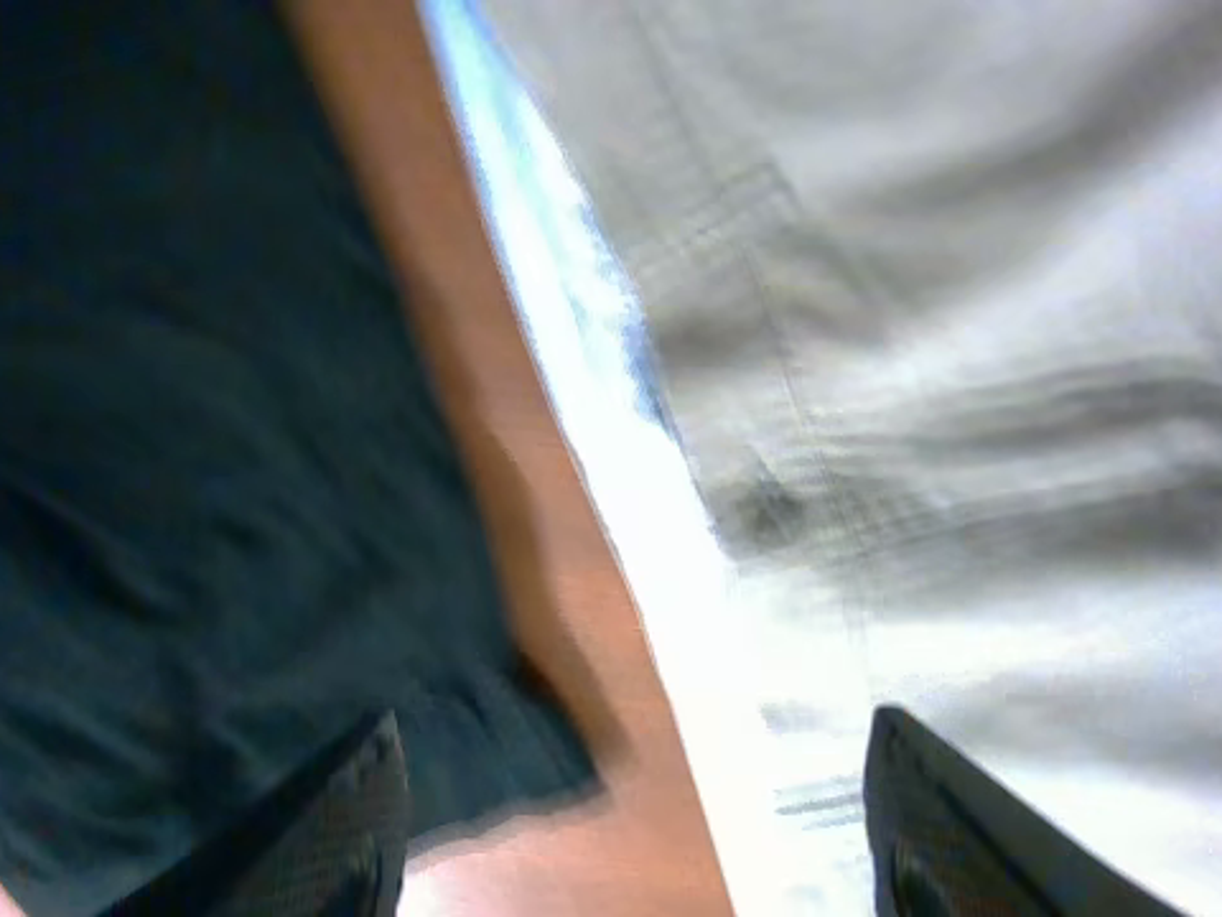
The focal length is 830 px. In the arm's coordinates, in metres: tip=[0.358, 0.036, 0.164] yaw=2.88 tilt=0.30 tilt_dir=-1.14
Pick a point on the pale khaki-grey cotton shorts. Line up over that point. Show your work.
Pale khaki-grey cotton shorts: pixel (1047, 383)
Going straight down, the gripper lands at: (748, 446)
Error right in the image ≈ 0.087 m
Error up in the image ≈ 0.023 m
Image right, in the arm's axes = (cos(yaw), sin(yaw)) = (cos(2.88), sin(2.88)) = (-0.966, 0.259)
Image up, in the arm's axes = (-sin(yaw), cos(yaw)) = (-0.259, -0.966)
Move = error right · image right + error up · image up = 0.087 · (-0.966, 0.259) + 0.023 · (-0.259, -0.966) = (-0.090, 0.000) m
Target = tip + move = (0.358, 0.036) + (-0.090, 0.000) = (0.268, 0.036) m
Length of the move = √((-0.090)² + 0.000²) = 0.090 m
Lined up before moving (within 0.02 m)? 0.090 ≥ 0.02, so no
